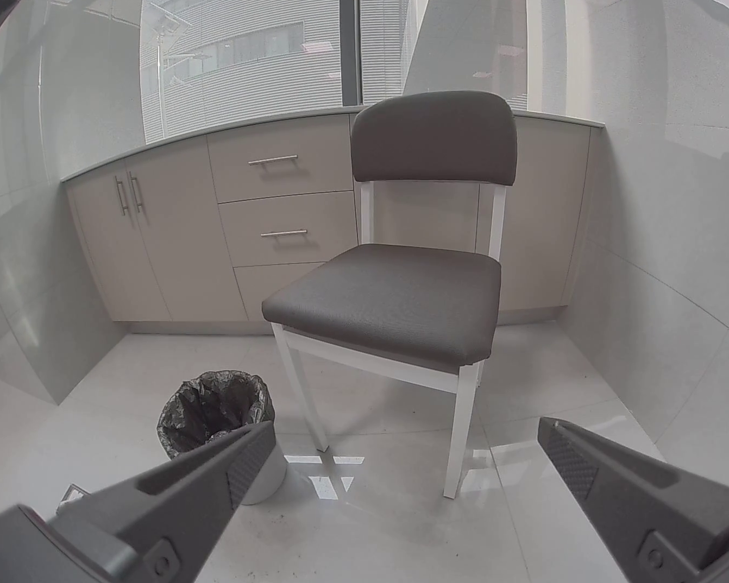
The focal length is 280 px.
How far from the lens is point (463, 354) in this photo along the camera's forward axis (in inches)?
12.18

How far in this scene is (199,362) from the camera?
1.029m

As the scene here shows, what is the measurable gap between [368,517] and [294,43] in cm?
166.4

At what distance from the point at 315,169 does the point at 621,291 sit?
0.988m

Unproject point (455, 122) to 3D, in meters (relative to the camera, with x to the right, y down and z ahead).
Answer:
(0.185, -0.359, 0.517)

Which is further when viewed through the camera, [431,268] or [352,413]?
[352,413]

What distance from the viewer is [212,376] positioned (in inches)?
23.47

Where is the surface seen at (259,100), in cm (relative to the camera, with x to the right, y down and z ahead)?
(-50.7, -86.9, 111.9)

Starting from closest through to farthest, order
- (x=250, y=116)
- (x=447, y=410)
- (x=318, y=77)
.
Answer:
1. (x=447, y=410)
2. (x=318, y=77)
3. (x=250, y=116)

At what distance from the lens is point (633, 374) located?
1.897 ft

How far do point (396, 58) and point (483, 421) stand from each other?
4.546 feet

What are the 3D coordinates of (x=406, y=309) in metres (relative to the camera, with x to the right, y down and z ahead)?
(0.059, 0.026, 0.399)

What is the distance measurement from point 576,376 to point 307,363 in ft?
3.063

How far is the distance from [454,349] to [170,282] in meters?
1.114

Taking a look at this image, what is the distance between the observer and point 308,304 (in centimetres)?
43.9

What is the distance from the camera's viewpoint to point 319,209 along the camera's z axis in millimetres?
841

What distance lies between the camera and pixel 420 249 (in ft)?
2.126

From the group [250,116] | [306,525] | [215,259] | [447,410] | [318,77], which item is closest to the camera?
[306,525]

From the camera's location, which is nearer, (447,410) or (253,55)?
(447,410)

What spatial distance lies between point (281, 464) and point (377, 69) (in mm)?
1417

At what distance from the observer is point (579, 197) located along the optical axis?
730mm

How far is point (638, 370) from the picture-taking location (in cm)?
55.7

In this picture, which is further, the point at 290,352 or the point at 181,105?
the point at 181,105
